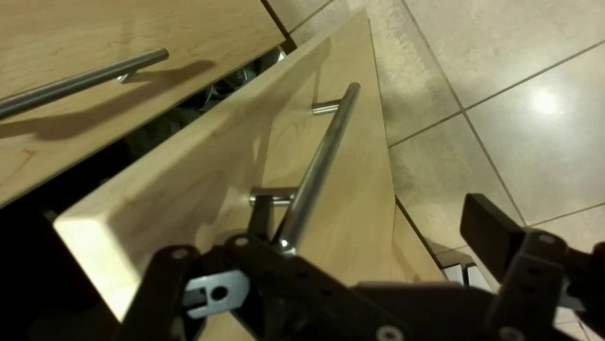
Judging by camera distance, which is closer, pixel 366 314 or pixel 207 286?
pixel 366 314

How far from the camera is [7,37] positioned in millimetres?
239

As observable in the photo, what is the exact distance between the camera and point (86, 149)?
0.845 feet

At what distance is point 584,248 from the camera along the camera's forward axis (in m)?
0.842

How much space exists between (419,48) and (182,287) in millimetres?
741

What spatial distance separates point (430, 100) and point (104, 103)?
0.661 m

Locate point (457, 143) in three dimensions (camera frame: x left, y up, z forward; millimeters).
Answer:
(-352, 63, 796)

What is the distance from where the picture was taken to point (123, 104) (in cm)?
29.9

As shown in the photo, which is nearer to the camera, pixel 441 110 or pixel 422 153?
pixel 441 110

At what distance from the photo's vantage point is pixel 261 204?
0.142 m

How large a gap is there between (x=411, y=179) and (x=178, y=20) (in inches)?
25.76

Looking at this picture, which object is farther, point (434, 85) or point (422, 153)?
point (422, 153)

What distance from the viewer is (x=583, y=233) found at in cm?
82.4

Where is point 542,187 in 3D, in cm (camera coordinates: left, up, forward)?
(-54.6, -3.8, 79.6)

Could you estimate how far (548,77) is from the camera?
686 mm

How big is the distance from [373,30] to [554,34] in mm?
335

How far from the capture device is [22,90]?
9.27 inches

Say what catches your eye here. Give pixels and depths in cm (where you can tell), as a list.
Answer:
- cabinet door (340, 222)
- floor tiles (539, 142): 75.0 cm
